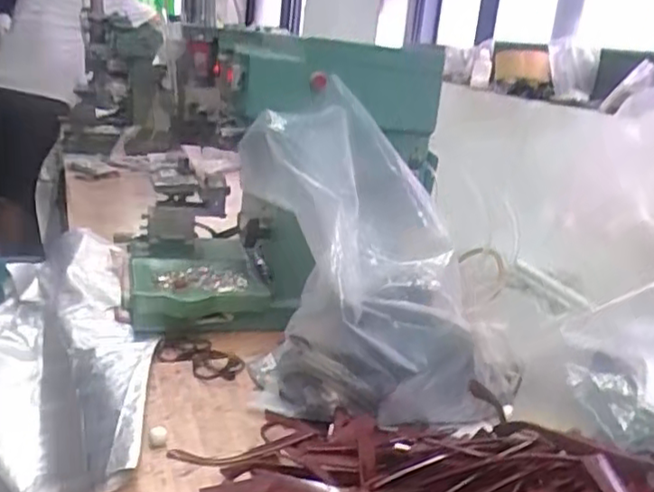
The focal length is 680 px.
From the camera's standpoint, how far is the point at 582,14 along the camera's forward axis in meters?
1.577

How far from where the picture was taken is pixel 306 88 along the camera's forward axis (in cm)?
108.0

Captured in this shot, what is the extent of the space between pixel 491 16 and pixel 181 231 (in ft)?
3.901

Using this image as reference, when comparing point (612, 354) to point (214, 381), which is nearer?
point (612, 354)

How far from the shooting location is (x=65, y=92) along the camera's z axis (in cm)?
208.8

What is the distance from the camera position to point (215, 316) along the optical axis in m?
1.065

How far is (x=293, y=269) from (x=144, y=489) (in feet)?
1.588

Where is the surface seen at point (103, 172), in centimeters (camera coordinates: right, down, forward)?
(-64.3, -21.2, 195.4)

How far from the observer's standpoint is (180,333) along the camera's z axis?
1.065 meters

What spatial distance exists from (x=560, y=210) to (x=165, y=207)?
2.308ft

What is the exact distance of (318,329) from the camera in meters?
0.832

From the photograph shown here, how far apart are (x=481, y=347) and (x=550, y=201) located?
0.337 meters

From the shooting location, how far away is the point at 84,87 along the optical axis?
2012 millimetres

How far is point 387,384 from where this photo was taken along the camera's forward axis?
777 millimetres

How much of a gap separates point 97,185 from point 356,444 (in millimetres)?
1436

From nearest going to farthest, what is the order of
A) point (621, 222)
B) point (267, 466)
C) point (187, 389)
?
point (267, 466), point (187, 389), point (621, 222)

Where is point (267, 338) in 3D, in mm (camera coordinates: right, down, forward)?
(-96, 150, 1101)

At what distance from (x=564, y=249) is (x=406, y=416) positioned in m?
0.494

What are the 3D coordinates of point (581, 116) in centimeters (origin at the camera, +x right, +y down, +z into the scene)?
(41.5, -21.2, 111.0)

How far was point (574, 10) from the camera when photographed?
157.4 centimetres

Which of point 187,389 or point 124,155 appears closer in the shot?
point 187,389

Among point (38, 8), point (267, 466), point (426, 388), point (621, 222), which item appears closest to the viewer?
point (267, 466)

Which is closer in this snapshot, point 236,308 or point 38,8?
point 236,308
